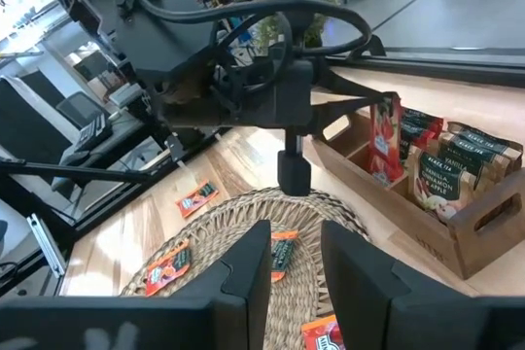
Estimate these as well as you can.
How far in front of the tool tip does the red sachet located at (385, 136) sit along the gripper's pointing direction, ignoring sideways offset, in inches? roughly 8.4 inches
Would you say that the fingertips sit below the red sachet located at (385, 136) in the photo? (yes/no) yes
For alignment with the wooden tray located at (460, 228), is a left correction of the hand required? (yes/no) no
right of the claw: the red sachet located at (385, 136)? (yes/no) yes
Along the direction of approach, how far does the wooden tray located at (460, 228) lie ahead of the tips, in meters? roughly 0.097 meters
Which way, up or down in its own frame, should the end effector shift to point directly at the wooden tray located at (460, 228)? down
